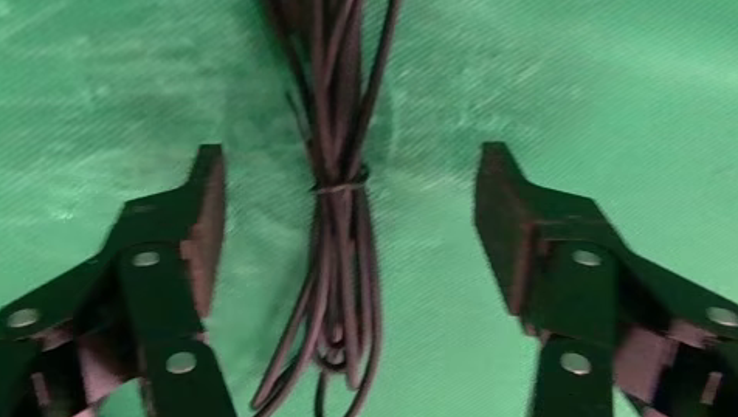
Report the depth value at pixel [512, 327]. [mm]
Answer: 205 mm
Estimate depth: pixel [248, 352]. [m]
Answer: 0.187 m
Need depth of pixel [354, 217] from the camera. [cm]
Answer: 16.8 cm
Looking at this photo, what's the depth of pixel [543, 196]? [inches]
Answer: 5.4 in
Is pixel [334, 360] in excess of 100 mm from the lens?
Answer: yes
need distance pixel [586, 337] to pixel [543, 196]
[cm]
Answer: 4.3 cm
